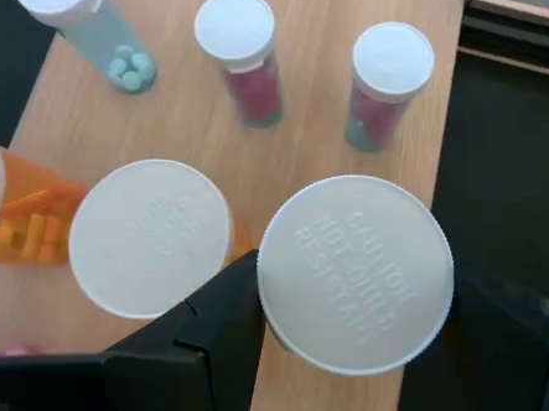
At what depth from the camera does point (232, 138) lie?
7.93 inches

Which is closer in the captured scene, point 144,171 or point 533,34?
point 144,171

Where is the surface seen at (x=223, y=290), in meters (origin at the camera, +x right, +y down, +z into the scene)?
(-0.010, 0.017, 0.083)

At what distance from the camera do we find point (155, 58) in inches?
8.32

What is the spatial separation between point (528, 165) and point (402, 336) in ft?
0.636

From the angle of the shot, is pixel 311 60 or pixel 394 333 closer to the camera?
pixel 394 333

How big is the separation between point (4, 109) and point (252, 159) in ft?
0.555

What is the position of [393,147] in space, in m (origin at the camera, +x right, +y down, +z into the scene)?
(0.057, -0.028, 0.191)

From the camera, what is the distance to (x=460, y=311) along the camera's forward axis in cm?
8.4

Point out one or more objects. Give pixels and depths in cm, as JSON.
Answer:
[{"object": "white cap", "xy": [151, 234], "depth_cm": 12.1}]

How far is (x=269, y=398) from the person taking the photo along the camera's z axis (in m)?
0.175

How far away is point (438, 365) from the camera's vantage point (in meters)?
0.200

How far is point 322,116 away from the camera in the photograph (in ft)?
0.659

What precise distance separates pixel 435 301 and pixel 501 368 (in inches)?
0.72

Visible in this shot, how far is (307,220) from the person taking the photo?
3.65 inches

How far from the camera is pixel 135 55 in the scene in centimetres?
19.9

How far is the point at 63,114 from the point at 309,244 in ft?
0.561

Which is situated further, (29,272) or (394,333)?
(29,272)
